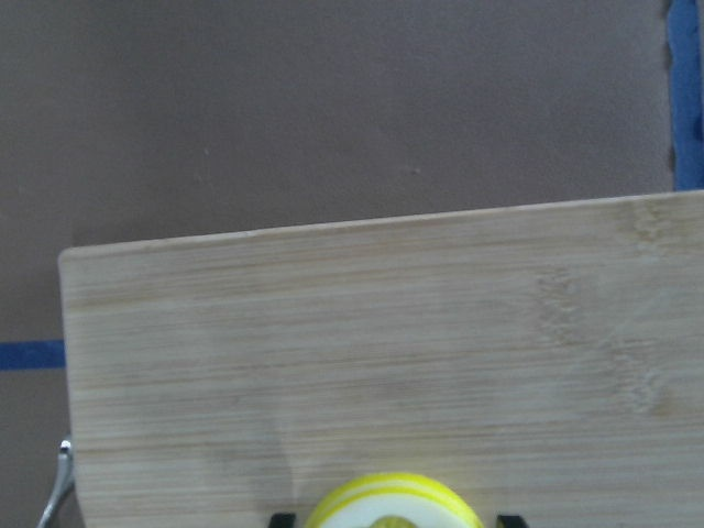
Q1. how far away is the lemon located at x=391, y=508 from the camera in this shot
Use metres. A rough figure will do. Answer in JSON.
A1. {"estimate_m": 0.15}

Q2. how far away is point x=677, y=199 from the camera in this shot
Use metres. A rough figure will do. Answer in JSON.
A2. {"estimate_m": 0.15}

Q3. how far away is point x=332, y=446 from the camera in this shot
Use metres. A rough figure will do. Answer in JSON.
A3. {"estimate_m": 0.16}

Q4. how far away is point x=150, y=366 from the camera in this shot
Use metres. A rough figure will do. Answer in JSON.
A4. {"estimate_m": 0.16}

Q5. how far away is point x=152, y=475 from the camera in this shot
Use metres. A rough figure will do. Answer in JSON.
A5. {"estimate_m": 0.16}

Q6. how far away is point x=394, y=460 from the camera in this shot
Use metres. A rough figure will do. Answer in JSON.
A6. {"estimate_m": 0.16}

